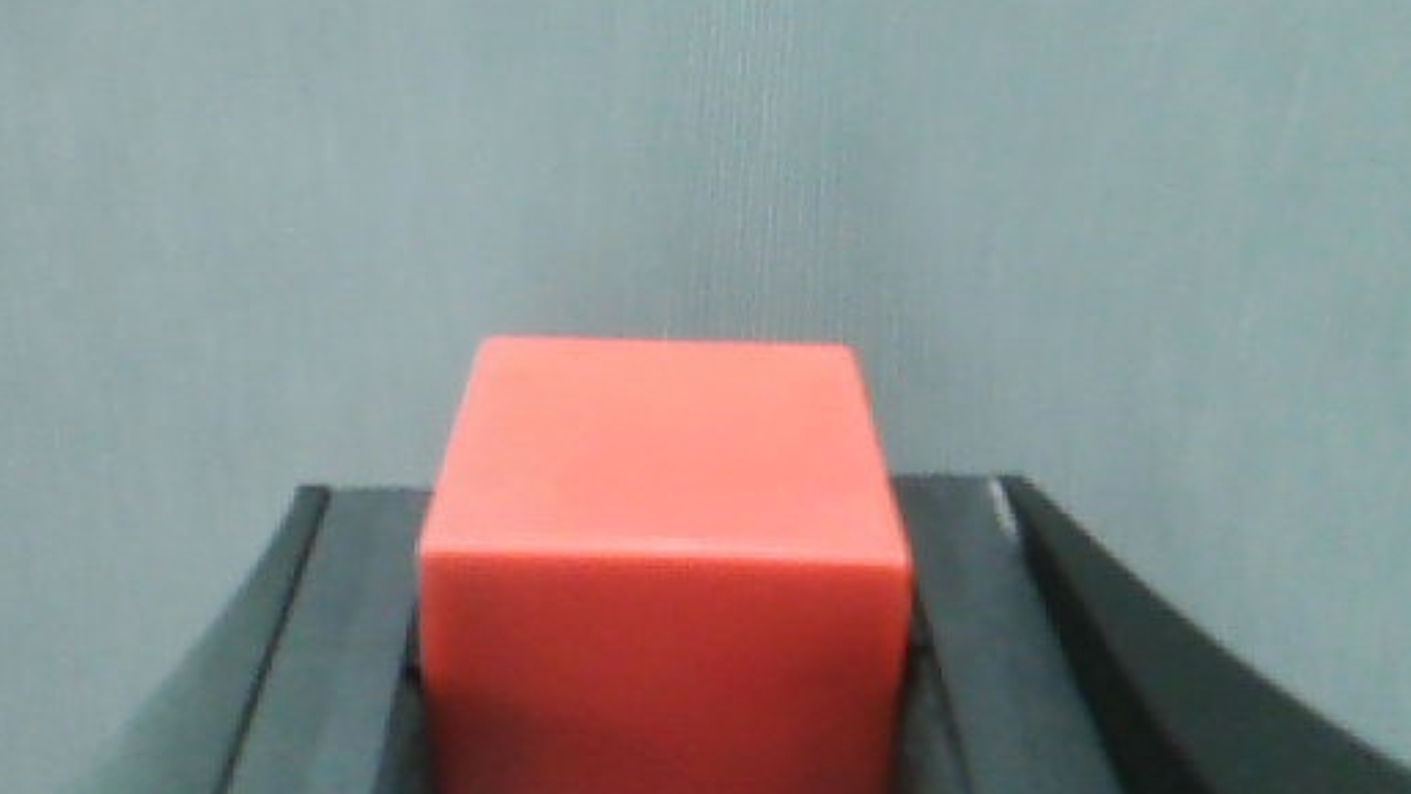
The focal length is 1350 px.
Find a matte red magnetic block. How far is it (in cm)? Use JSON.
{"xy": [665, 572], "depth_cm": 8.8}
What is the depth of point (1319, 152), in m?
0.342
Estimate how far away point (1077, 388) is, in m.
0.309
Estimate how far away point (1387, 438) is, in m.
0.302
